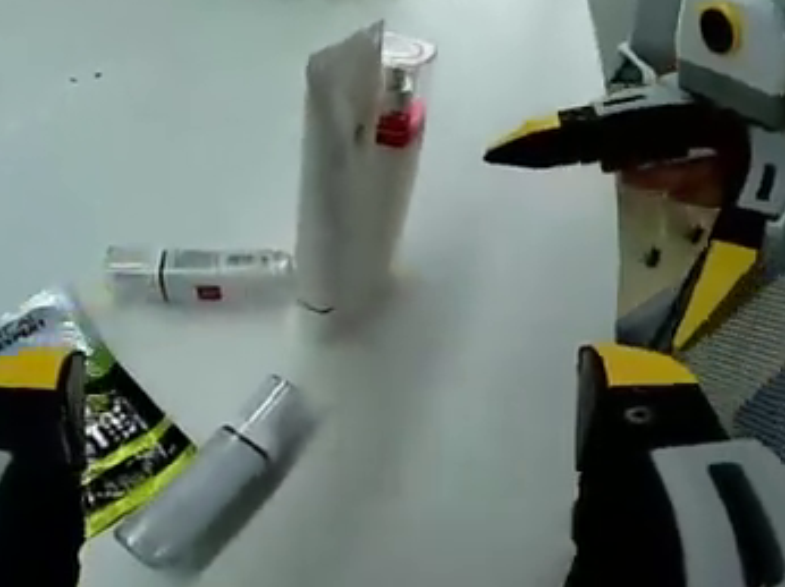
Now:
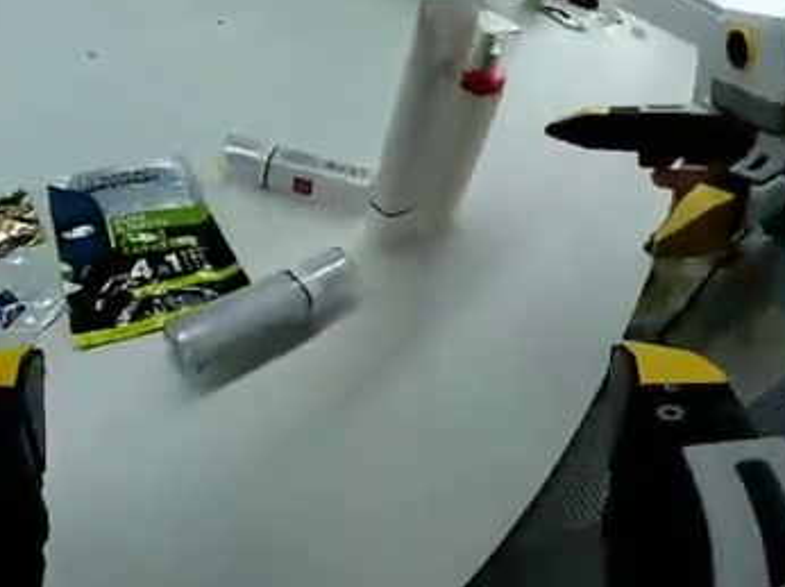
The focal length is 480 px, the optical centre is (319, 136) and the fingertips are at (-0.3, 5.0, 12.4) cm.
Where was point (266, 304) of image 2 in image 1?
[217, 473]
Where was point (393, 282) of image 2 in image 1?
[345, 382]
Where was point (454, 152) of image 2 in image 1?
[381, 218]
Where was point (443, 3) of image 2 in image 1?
[337, 51]
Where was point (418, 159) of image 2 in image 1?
[342, 244]
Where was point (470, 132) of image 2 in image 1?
[395, 190]
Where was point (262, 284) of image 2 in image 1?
[204, 448]
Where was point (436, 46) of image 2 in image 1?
[339, 114]
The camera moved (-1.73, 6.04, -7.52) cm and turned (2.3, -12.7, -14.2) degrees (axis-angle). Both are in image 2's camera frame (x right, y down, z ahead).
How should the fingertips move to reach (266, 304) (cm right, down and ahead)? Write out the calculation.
Same point in image 1: (217, 473)
Lens distortion: too large to triangulate
Depth by eye ≈ 25.5 cm
Right of the camera ≈ -2.9 cm
Down from the camera ≈ 9.4 cm
From the fingertips = (right, down, depth) - fingertips = (-2.9, 9.4, 25.5) - (-0.3, 5.0, 12.4) = (-2.6, 4.4, 13.1) cm
Would the fingertips close on that exact spot? no
